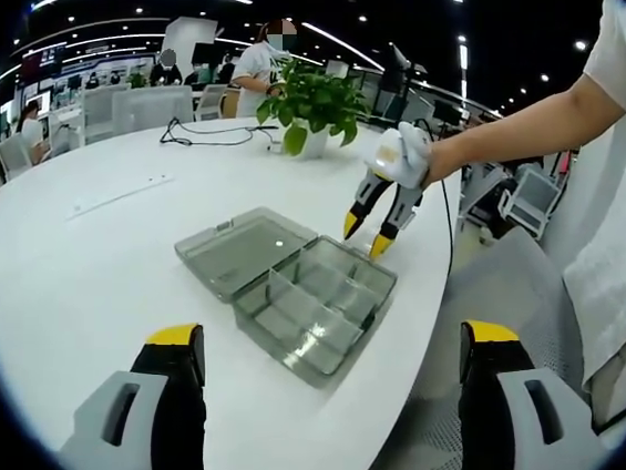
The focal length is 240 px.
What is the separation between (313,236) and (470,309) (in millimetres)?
246

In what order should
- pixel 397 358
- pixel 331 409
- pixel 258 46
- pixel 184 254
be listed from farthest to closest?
pixel 258 46 > pixel 184 254 > pixel 397 358 > pixel 331 409

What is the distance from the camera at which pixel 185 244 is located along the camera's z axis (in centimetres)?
26.5

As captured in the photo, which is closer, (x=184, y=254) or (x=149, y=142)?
(x=184, y=254)

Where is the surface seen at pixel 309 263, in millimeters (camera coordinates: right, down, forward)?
(-5, 37, 308)

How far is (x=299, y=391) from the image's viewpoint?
18.2 cm

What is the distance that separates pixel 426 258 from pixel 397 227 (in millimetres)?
131

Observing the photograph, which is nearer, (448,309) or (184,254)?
(184,254)

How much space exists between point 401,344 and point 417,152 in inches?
8.75

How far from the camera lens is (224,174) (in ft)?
1.697

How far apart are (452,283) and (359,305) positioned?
7.36 inches

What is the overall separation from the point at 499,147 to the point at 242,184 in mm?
495

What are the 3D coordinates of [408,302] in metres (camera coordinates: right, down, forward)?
(0.133, 0.097, 0.302)

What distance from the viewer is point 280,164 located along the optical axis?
638 mm

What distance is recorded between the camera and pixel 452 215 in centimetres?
60.0

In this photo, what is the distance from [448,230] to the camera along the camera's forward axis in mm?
514

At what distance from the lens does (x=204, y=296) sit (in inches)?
9.73

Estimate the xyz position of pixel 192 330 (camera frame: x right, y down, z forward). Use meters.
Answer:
(-0.057, 0.045, 0.092)

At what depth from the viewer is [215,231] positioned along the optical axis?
302 millimetres

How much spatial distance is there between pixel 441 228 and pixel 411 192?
28.3 cm

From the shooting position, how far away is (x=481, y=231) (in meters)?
2.339

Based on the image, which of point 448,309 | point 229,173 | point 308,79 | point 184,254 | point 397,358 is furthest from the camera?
point 308,79

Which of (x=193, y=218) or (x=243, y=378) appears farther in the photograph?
(x=193, y=218)
